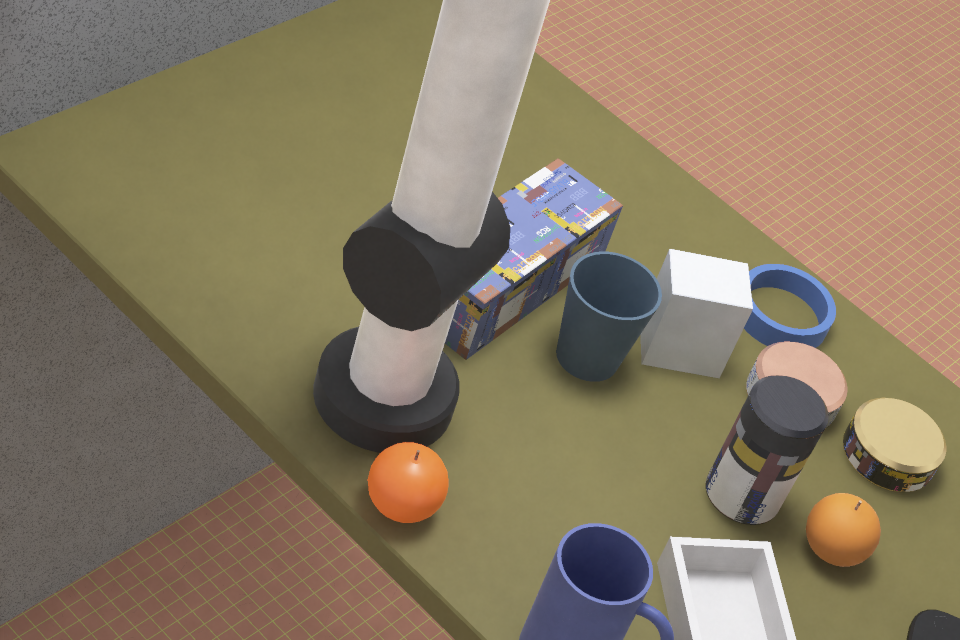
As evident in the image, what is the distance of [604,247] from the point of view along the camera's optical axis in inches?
66.00

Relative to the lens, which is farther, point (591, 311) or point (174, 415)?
point (174, 415)

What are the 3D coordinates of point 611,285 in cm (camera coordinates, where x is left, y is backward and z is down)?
(-11.5, -158.3, -3.0)

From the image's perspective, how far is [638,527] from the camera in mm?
1481

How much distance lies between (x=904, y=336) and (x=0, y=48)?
5.994 feet

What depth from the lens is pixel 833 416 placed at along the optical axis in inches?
62.78

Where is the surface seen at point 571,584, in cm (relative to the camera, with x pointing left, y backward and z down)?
(-6.5, -127.9, 18.7)

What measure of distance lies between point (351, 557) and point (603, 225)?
92.1cm

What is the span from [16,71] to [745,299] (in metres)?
0.666

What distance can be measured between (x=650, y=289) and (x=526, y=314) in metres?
0.123

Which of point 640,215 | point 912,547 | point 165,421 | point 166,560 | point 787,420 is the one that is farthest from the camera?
point 166,560

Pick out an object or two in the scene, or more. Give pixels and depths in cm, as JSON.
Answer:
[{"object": "box", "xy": [697, 314], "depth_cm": 156.4}, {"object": "cup", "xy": [597, 332], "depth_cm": 152.8}]

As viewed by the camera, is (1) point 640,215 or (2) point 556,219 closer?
(2) point 556,219

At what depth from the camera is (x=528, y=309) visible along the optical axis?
1.614 metres

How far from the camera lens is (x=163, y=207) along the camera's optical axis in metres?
1.610

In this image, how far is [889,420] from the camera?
1584mm

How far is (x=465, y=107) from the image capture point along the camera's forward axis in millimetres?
1244

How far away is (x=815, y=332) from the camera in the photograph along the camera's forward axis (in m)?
1.658
